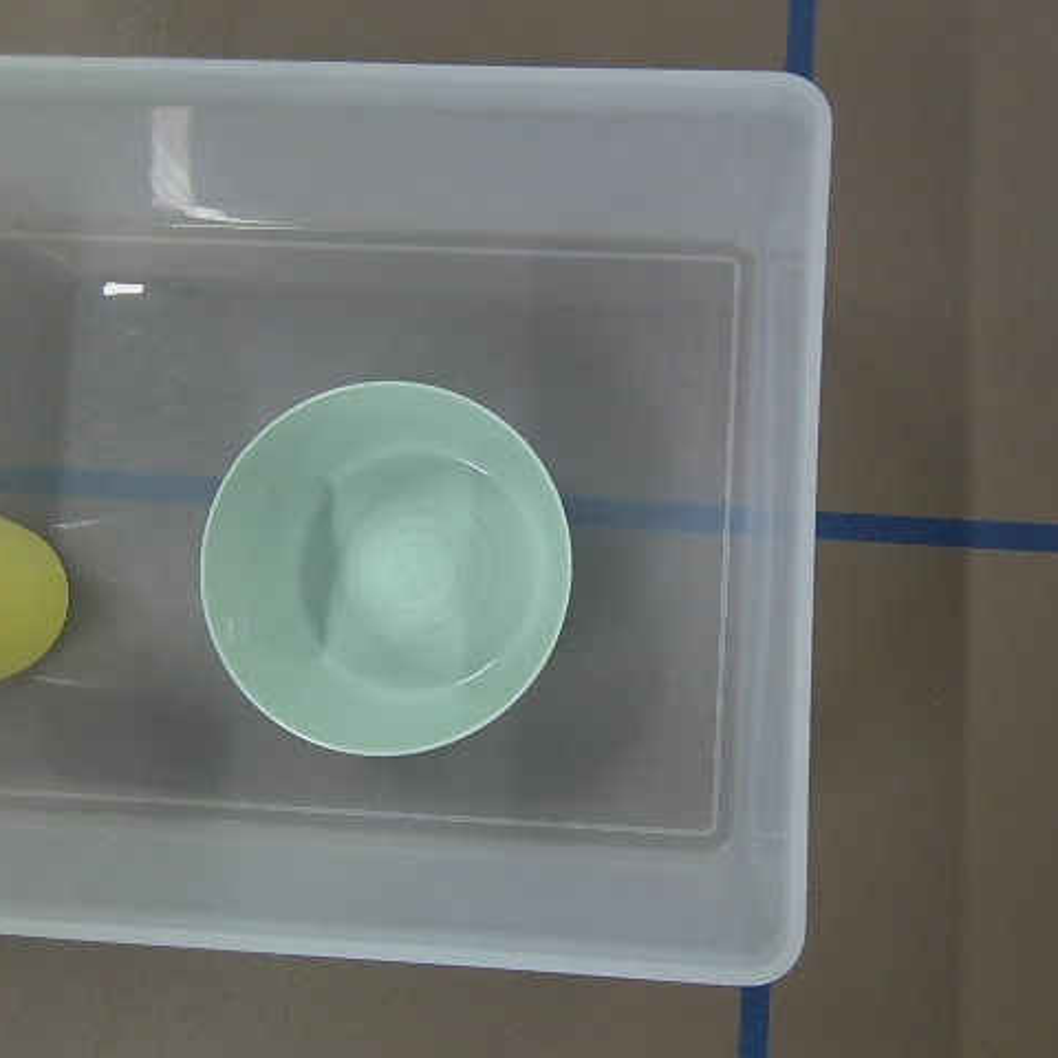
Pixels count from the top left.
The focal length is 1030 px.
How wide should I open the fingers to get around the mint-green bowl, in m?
0.119
